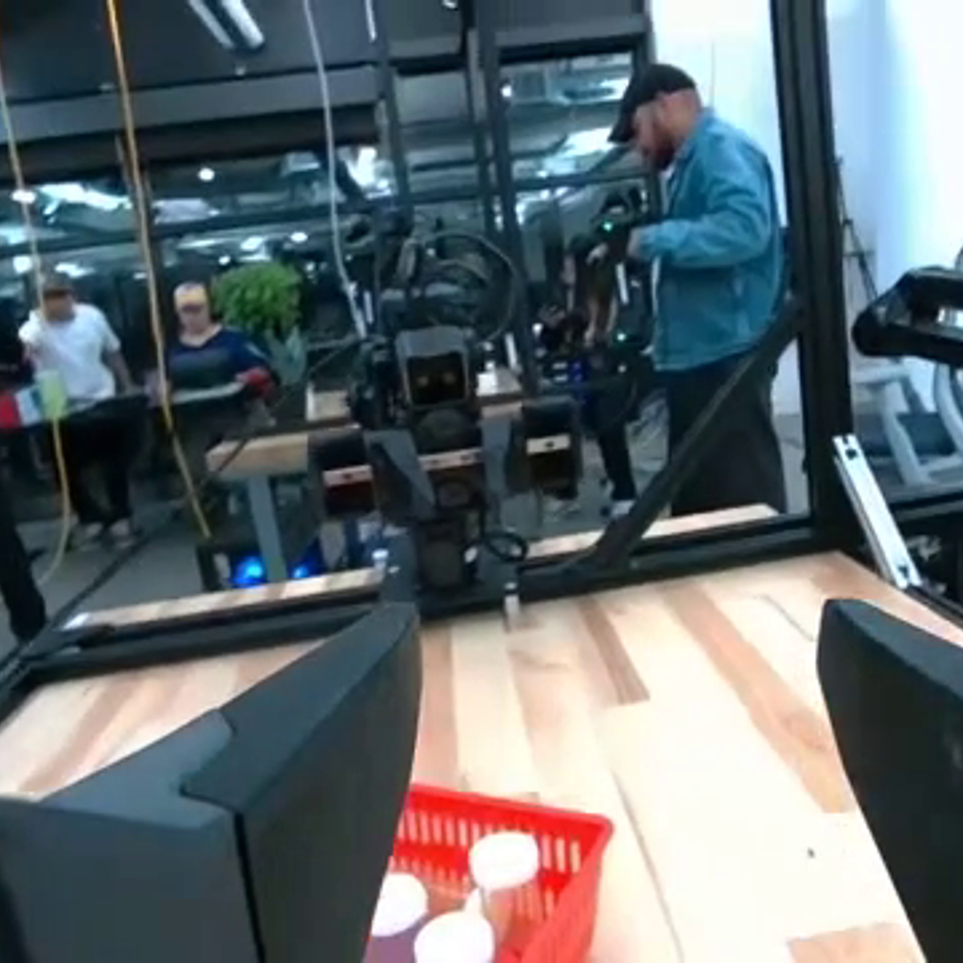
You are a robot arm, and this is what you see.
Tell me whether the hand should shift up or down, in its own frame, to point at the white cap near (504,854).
down
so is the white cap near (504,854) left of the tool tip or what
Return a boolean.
true
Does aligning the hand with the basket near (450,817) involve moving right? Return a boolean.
false
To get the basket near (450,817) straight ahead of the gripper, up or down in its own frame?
down
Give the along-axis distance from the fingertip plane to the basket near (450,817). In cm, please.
~23 cm
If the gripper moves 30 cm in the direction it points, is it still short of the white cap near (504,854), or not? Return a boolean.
false
